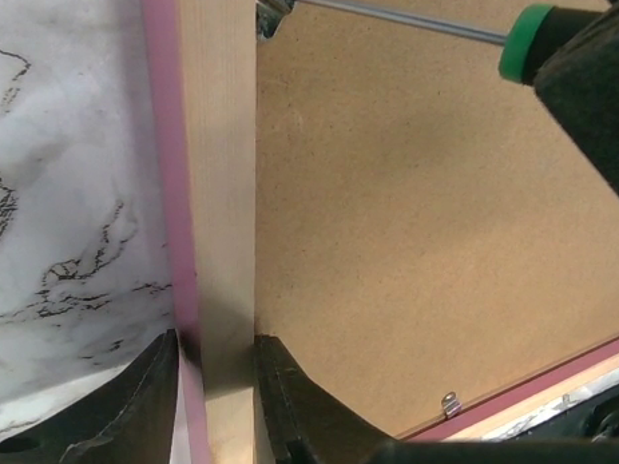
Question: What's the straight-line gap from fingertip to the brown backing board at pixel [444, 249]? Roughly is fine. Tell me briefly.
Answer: Roughly 8 centimetres.

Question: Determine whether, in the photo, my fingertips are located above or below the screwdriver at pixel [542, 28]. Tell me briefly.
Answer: The fingertips appear below the screwdriver at pixel [542, 28] in the photo.

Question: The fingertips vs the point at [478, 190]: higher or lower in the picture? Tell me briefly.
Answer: In the picture, the fingertips appear lower than the point at [478, 190].

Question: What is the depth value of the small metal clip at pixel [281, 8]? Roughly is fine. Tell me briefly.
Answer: Estimated at 10 centimetres.

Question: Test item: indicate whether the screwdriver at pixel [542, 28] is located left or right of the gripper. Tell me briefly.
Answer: Right, no doubt.

